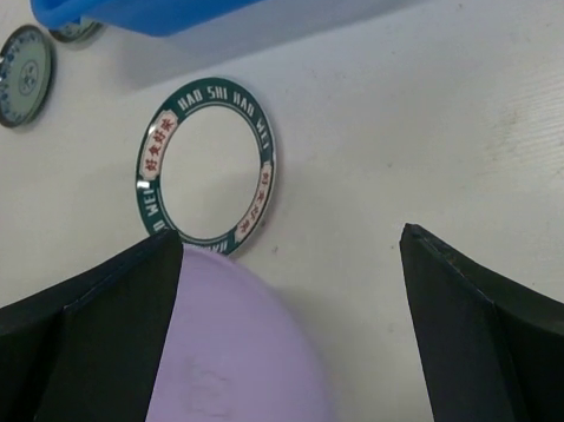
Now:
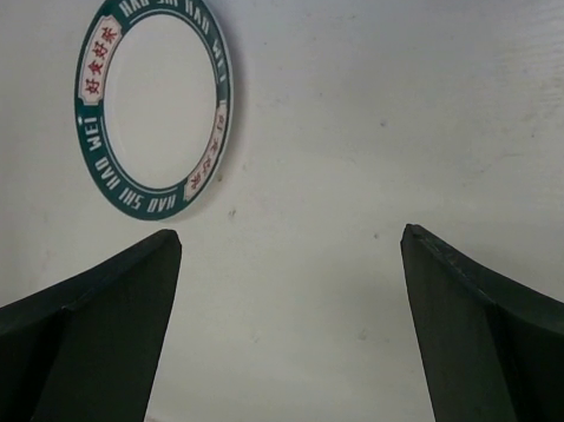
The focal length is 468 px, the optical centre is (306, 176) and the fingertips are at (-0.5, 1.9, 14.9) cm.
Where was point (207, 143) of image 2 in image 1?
[253, 195]
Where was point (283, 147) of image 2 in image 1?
[316, 192]
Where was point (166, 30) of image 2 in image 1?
[217, 116]
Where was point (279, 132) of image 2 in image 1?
[311, 181]
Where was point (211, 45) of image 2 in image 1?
[255, 123]
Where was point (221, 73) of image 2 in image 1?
[264, 142]
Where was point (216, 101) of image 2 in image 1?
[260, 164]
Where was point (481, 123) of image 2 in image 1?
[458, 155]
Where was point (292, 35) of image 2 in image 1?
[318, 111]
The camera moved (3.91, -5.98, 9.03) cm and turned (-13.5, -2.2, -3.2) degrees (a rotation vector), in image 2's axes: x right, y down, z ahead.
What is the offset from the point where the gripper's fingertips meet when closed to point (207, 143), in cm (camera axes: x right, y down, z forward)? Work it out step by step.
Same point in image 1: (253, 195)
Lens distortion: small
Corrected for the turn = (253, 195) rotated by (13.5, 2.2, 3.2) degrees = (272, 81)
Parallax in x = 272 - 207 = 65 px
Pixels from centre = 272 - 306 = -34 px
Depth = (focal length × move right - pixels from centre × move ahead) / parallax = (468 × 3.91 - (-34) × 9.03) / 65 = (1829.88 - (-307.02)) / 65 = 2136.9 / 65 = 32.9 cm
Right of the camera = (x - centre x) × depth / focal length = (207 - 306) × 32.9 / 468 = -7.0 cm
Down from the camera = (y - centre y) × depth / focal length = (143 - 176) × 32.9 / 468 = -2.3 cm
From the fingertips = (right, down, depth) - fingertips = (-7.0, -2.3, 32.9) - (-0.5, 1.9, 14.9) = (-6.5, -4.2, 18.0) cm
Is that point where the fingertips would close? no
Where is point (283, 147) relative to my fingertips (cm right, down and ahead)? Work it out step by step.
Same point in image 1: (316, 192)
Lens distortion: small
Corrected for the turn = (316, 192) rotated by (13.5, 2.2, 3.2) degrees = (337, 81)
Parallax in y = 81 - 147 = -66 px
Pixels from centre = 81 - 176 = -95 px
Depth = (focal length × move down - pixels from centre × move ahead) / parallax = (468 × (-5.98) - (-95) × 9.03) / (-66) = (-2798.64 - (-857.85)) / (-66) = -1940.79 / (-66) = 29.4 cm
Right of the camera = (x - centre x) × depth / focal length = (283 - 306) × 29.4 / 468 = -1.4 cm
Down from the camera = (y - centre y) × depth / focal length = (147 - 176) × 29.4 / 468 = -1.8 cm
From the fingertips = (right, down, depth) - fingertips = (-1.4, -1.8, 29.4) - (-0.5, 1.9, 14.9) = (-0.9, -3.7, 14.5) cm
Is that point where the fingertips would close? no
